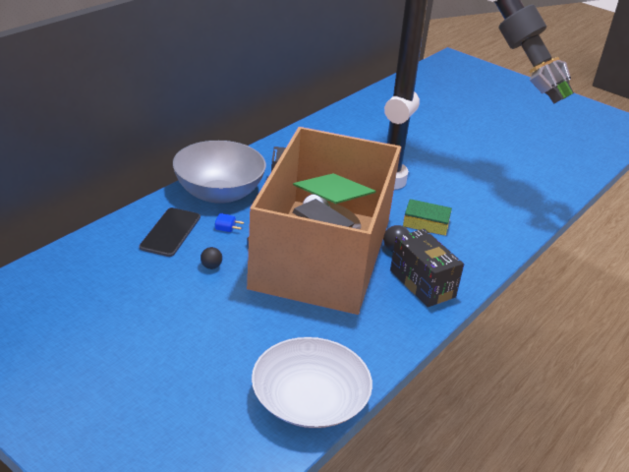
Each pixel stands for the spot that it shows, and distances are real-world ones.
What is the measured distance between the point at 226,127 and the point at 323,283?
63.6cm

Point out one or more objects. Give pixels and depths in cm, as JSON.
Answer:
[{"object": "plug", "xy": [226, 223], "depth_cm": 150.3}, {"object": "phone", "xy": [170, 232], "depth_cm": 148.6}]

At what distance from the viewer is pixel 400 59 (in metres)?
1.538

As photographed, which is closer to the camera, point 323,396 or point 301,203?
point 323,396

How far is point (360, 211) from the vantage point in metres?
1.591

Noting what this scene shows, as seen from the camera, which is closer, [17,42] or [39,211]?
[17,42]

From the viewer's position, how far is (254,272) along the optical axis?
1359 mm

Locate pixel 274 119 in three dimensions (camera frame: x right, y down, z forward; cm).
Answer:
(-9.9, -28.9, 196.6)

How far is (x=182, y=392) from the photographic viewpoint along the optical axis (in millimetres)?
1179

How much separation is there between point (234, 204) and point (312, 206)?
27.4cm

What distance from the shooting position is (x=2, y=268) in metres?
1.375

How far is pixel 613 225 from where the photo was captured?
3.261 m

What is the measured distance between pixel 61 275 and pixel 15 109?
29.5 centimetres

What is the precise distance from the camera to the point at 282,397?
1182 mm

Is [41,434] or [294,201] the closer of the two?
[41,434]

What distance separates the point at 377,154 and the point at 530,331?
4.623 ft

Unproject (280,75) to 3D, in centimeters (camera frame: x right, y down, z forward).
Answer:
(-8.2, -38.6, 190.8)

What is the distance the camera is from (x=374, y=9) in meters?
2.110
